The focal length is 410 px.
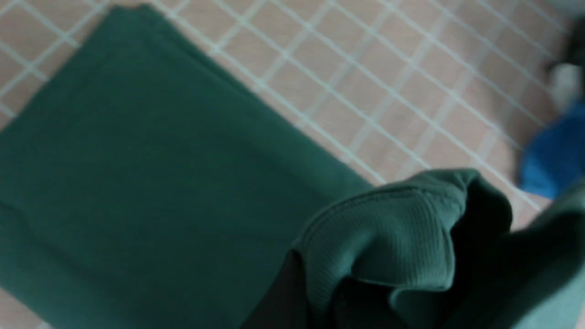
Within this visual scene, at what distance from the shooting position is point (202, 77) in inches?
14.28

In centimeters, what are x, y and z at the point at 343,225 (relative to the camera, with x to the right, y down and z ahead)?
(0.9, 1.1, 8.9)

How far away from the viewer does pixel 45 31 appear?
1.182 feet

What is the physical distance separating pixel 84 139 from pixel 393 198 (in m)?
0.321

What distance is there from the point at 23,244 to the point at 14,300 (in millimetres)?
40

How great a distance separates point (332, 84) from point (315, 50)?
0.038 m

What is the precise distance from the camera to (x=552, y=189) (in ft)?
1.265

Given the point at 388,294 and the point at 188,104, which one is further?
the point at 188,104

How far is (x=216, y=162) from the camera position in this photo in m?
0.347

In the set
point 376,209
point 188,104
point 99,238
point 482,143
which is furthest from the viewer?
point 482,143

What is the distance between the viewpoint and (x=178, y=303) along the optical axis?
0.314 metres

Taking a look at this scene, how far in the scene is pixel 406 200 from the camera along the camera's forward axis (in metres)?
0.088

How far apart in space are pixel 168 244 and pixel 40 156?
4.91 inches

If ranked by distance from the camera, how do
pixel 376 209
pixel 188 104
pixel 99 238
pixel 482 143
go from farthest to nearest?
1. pixel 482 143
2. pixel 188 104
3. pixel 99 238
4. pixel 376 209

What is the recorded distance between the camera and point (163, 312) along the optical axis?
0.311 metres

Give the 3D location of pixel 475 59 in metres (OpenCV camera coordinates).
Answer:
(0.177, -0.115, 0.424)

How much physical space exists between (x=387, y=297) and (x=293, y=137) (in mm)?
282

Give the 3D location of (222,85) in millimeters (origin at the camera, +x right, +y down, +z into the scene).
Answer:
(-69, -76, 363)

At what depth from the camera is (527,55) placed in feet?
1.430

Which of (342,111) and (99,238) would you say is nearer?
(99,238)

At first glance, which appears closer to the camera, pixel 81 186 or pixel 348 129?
pixel 81 186

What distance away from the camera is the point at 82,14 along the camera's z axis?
37.0 cm

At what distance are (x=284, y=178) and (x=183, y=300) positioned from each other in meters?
0.124
